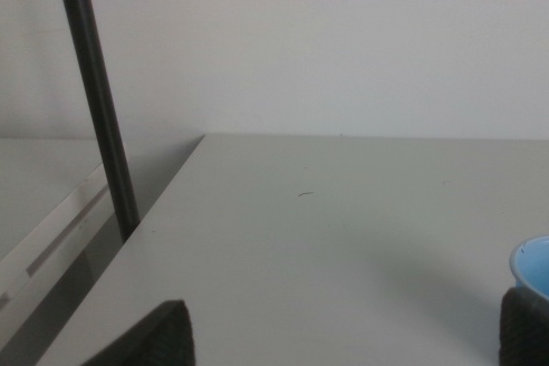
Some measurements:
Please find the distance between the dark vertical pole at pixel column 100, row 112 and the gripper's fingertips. 38 centimeters
